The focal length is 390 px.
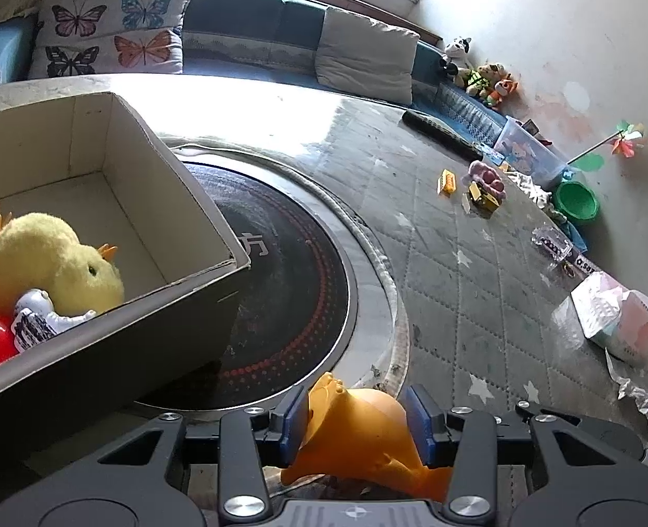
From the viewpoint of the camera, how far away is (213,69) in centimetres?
141.5

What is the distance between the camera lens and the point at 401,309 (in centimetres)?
27.3

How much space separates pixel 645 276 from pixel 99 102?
2089mm

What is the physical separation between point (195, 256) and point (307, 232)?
0.14 meters

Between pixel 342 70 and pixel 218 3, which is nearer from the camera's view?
pixel 218 3

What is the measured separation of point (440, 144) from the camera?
0.61 m

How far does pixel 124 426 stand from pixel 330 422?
0.10m

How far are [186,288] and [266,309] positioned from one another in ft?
0.34

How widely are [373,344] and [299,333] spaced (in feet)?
0.17

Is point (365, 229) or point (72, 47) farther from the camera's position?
point (72, 47)

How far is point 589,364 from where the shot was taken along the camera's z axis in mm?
321

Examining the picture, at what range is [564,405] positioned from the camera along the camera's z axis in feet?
0.86

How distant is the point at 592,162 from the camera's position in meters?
1.57

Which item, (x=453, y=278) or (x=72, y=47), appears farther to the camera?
(x=72, y=47)

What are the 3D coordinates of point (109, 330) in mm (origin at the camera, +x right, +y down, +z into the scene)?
(-69, 20, 109)

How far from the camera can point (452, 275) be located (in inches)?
13.04

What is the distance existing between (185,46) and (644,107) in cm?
218.1

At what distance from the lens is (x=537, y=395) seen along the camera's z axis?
260 mm

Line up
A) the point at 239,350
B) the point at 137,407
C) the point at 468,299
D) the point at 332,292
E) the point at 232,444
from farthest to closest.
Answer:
the point at 468,299 → the point at 332,292 → the point at 239,350 → the point at 137,407 → the point at 232,444

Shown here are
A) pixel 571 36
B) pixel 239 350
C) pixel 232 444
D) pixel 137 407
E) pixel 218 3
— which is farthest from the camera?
pixel 571 36

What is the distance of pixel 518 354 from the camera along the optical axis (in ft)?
0.94

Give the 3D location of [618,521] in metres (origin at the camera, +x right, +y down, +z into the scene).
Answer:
(0.049, 0.043, 0.040)

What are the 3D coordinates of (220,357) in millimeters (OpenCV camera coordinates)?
(-56, 49, 197)
